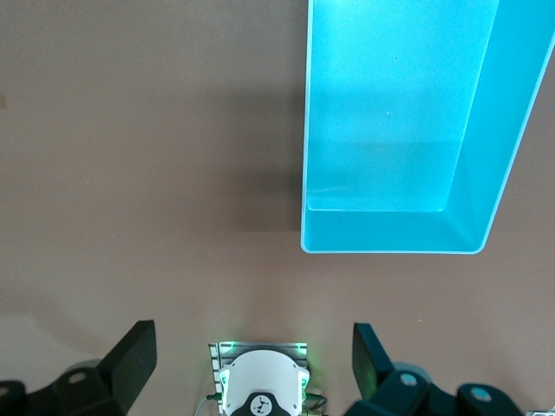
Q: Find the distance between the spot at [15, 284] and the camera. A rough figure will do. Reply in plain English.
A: Seen from the camera, the spot at [15, 284] lies at a depth of 60 cm.
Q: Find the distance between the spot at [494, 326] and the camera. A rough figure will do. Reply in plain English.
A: Seen from the camera, the spot at [494, 326] lies at a depth of 65 cm.
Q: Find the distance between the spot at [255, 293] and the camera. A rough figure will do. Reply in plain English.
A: Seen from the camera, the spot at [255, 293] lies at a depth of 61 cm.
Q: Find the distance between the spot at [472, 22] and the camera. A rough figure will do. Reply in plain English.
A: Seen from the camera, the spot at [472, 22] lies at a depth of 41 cm.
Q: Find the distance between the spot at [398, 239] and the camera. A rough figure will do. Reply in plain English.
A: Seen from the camera, the spot at [398, 239] lies at a depth of 47 cm.
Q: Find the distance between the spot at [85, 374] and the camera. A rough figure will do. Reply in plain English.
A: Seen from the camera, the spot at [85, 374] lies at a depth of 11 cm.
